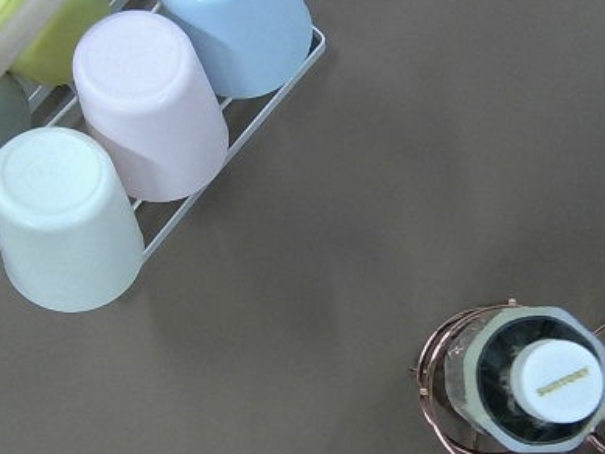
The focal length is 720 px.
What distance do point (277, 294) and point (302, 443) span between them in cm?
10.9

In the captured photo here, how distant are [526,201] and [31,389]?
0.39 metres

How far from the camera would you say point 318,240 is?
20.73 inches

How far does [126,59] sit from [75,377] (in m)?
0.29

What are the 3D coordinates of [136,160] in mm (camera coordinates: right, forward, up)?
(-78, 343, 31)

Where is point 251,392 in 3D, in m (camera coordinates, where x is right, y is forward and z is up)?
(-0.037, 0.520, -0.120)

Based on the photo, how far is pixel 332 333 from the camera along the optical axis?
51.9 centimetres

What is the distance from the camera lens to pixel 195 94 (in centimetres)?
33.1

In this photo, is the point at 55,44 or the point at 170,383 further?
the point at 170,383

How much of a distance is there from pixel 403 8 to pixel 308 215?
0.17 metres

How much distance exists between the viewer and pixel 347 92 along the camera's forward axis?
0.54 m

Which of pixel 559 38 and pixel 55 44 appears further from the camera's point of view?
pixel 559 38

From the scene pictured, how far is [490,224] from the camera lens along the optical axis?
1.694 ft

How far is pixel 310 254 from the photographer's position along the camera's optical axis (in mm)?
526

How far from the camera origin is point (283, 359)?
520 millimetres

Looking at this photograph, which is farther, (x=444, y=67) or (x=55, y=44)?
(x=444, y=67)

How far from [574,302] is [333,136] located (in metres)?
0.21

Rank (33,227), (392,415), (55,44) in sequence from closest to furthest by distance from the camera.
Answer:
(33,227) < (55,44) < (392,415)

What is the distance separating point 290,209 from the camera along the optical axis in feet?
1.74

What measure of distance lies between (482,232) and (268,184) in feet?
0.52

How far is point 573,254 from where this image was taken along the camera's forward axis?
0.51 m

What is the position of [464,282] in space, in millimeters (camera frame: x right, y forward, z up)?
(116, 514, -40)

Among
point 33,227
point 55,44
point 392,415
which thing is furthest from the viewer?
point 392,415
